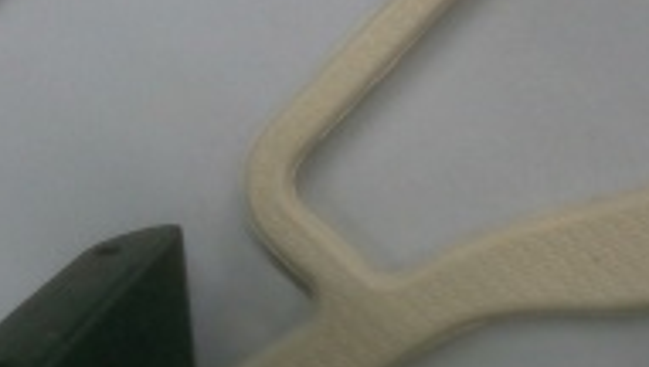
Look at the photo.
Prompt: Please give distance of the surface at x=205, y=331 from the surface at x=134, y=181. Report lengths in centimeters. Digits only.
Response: 2.4

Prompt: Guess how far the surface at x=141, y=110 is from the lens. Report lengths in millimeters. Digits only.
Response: 112

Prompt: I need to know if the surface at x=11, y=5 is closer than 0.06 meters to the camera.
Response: no

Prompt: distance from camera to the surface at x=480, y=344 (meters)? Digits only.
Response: 0.099

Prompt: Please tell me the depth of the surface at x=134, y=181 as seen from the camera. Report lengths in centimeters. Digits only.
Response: 11.1

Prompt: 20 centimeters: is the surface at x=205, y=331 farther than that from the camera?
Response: no

